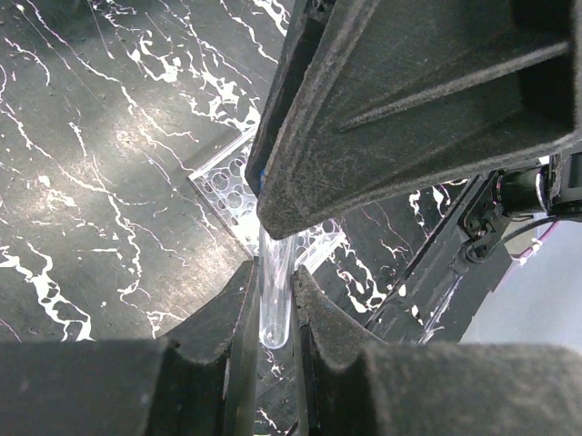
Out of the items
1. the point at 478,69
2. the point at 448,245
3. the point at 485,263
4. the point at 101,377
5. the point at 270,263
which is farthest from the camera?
the point at 485,263

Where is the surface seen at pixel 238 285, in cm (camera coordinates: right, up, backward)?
(-1.5, -2.0, -11.6)

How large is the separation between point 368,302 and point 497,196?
0.26 meters

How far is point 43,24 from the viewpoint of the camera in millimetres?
288

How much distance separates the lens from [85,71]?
301 mm

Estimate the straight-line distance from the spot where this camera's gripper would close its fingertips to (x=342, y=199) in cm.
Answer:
5.4

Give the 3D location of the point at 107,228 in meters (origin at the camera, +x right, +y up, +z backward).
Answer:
(-0.143, -0.008, -0.302)

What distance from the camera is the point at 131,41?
31.9 cm

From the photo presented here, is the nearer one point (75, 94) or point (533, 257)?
point (75, 94)

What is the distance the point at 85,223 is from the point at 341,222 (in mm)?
241

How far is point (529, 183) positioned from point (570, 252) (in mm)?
230

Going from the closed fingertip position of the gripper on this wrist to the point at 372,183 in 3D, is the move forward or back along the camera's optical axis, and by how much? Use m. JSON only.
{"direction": "back", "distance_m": 0.046}

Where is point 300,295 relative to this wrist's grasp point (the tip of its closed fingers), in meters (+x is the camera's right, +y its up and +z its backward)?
(0.009, -0.002, 0.042)

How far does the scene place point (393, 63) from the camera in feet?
0.28

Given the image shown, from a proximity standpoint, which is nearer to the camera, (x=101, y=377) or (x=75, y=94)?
(x=101, y=377)

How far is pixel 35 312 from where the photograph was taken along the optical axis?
27.4 centimetres

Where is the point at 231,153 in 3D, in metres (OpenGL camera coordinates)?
(-0.054, 0.058, -0.356)

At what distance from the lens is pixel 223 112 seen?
0.36m

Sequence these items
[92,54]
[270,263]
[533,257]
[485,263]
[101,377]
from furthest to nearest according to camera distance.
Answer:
[533,257] → [485,263] → [92,54] → [270,263] → [101,377]

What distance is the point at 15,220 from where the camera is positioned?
0.27 metres

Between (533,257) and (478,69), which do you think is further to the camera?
(533,257)

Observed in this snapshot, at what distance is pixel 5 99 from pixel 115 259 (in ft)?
0.45

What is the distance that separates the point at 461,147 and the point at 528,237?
57.7 cm

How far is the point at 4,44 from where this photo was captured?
274 millimetres

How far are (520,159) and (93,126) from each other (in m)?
0.30

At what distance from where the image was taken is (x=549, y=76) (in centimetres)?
8.6

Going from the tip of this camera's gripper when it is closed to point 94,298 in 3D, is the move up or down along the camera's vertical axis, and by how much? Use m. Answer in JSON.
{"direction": "down", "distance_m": 0.042}
